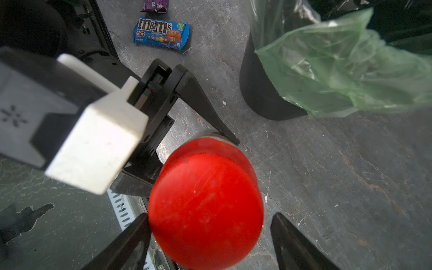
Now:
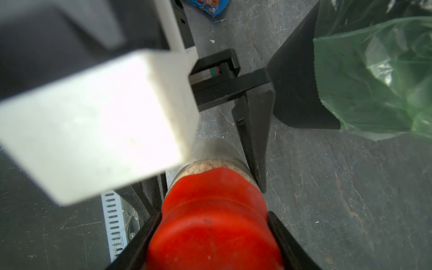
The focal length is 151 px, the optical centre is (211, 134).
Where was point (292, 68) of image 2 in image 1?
[252, 75]
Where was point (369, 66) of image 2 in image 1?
[293, 67]
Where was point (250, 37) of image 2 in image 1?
[217, 54]
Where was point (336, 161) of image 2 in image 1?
[336, 139]
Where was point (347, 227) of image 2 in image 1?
[370, 202]
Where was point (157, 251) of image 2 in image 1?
moved
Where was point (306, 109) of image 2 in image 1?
[278, 105]
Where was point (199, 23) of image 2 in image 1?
[170, 59]
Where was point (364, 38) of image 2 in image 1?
[277, 48]
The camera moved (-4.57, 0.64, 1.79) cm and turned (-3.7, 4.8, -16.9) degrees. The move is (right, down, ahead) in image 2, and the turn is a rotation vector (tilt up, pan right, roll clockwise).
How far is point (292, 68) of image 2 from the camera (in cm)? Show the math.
Match in image 1: (252, 75)
Lens distortion: small, but non-square pixels can throw off triangulation
Estimated depth ≈ 21.3 cm
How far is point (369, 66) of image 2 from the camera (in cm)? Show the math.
Match in image 1: (293, 67)
Lens distortion: small, but non-square pixels can throw off triangulation
Estimated depth ≈ 11.0 cm
